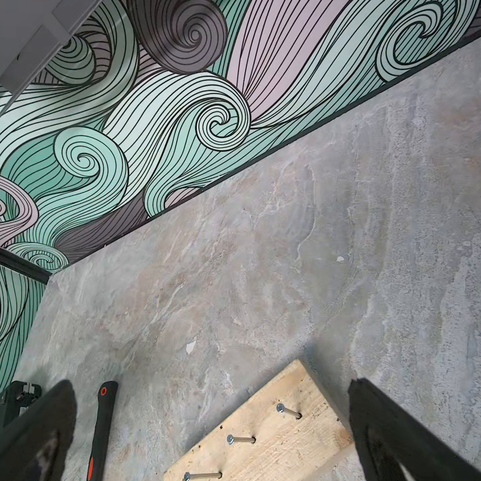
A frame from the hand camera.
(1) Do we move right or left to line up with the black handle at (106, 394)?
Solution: left
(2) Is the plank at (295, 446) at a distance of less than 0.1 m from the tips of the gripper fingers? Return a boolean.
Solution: false
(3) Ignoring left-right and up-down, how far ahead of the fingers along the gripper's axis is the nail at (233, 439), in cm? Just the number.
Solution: 10
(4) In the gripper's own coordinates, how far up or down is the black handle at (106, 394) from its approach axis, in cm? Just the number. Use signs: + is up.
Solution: -32
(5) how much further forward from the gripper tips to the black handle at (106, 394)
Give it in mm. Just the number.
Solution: 232
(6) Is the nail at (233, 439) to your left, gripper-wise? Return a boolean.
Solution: false
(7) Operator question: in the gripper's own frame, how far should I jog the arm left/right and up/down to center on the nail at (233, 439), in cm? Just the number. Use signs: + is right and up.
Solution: (3, -21)
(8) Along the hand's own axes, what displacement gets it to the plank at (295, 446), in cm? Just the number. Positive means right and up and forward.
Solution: (8, -19, 9)
